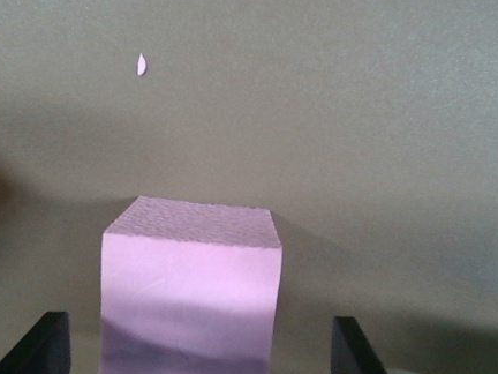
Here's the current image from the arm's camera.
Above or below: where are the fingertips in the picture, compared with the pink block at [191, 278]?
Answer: Below
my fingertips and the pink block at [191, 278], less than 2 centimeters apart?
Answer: Nope
